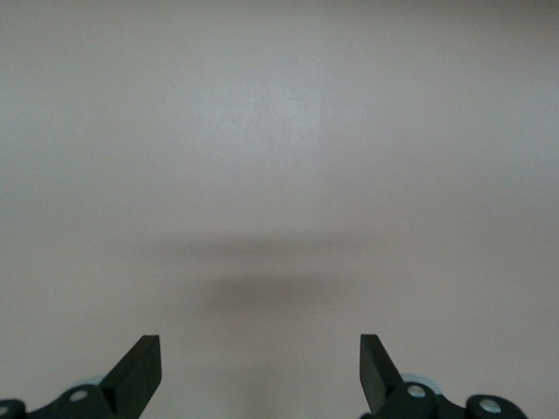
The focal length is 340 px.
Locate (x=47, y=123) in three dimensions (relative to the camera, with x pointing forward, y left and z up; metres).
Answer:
(0.541, 0.379, 0.145)

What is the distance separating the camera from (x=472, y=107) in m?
0.561

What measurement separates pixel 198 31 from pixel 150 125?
16.6cm

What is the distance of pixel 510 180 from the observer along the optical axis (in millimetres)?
581

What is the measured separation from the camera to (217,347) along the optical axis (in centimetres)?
60.4

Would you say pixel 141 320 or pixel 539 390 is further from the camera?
pixel 539 390

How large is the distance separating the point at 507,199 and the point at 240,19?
540 millimetres

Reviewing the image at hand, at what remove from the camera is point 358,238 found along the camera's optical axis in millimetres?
586

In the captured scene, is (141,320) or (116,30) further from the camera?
(141,320)

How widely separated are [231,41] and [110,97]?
0.213 meters

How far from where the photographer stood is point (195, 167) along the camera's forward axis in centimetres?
56.0

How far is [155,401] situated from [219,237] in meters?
0.329

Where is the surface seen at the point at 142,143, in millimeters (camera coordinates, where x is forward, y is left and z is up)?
(551, 228, 114)

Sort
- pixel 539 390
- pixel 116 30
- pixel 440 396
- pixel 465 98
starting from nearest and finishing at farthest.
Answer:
pixel 440 396, pixel 116 30, pixel 465 98, pixel 539 390

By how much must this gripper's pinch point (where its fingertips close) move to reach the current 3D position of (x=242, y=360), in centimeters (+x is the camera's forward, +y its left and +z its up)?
(44.4, 6.2, -20.3)

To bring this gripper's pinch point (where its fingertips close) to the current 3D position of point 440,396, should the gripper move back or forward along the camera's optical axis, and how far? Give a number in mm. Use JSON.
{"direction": "back", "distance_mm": 59}

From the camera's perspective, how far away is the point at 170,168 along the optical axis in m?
0.559

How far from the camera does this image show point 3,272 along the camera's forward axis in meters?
0.572

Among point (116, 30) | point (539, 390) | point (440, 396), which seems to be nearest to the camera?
point (440, 396)

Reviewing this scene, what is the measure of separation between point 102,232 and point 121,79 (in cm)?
25.3

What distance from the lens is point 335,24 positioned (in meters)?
0.535

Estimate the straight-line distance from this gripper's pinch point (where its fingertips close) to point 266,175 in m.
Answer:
0.420

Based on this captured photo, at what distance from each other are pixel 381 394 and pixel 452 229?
54.1 cm

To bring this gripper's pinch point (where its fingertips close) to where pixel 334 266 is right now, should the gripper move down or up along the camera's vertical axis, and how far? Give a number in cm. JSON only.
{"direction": "down", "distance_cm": 3.1}

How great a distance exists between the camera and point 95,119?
0.543 meters

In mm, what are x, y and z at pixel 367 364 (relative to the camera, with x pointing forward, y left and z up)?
(136, -34, -61)

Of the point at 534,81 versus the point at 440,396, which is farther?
the point at 534,81
